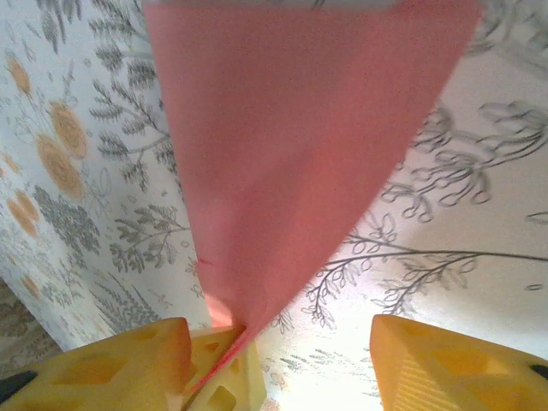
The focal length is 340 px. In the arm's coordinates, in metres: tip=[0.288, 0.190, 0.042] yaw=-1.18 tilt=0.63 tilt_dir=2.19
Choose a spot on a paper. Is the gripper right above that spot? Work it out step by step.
Paper: at (295, 107)
Going straight down, the gripper lands at: (331, 267)
Offset right in the image ≈ -0.013 m
Offset up in the image ≈ 0.054 m
Image right, in the arm's axes = (cos(yaw), sin(yaw)) = (cos(-1.18), sin(-1.18)) = (0.381, -0.925)
Image up, in the arm's axes = (-sin(yaw), cos(yaw)) = (0.925, 0.381)
Move = offset right × image right + offset up × image up = -0.013 × (0.381, -0.925) + 0.054 × (0.925, 0.381) = (0.045, 0.033) m
Target = tip + move = (0.288, 0.190) + (0.045, 0.033) = (0.333, 0.223) m
Distance to move = √(0.045² + 0.033²) = 0.056 m
Lined up (within 0.02 m)? 0.056 ≥ 0.02, so no
